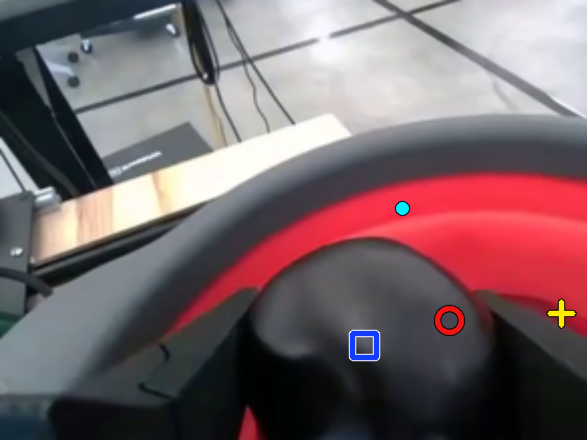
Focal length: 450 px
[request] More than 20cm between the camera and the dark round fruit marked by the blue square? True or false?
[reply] false
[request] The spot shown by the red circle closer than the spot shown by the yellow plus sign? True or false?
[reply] true
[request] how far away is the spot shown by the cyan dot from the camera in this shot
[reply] approx. 13.5cm
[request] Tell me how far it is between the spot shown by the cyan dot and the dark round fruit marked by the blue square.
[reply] approx. 6.5cm
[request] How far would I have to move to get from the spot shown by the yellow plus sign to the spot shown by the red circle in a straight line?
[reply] approx. 6.1cm
